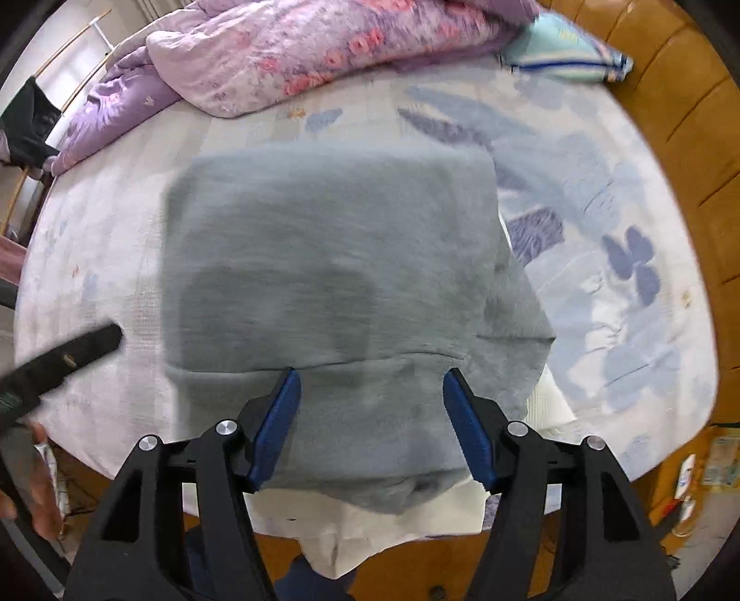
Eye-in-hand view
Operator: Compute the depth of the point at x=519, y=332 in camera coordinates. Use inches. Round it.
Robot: 7
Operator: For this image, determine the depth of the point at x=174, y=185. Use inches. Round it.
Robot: 5
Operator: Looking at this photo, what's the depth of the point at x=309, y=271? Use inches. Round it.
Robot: 5
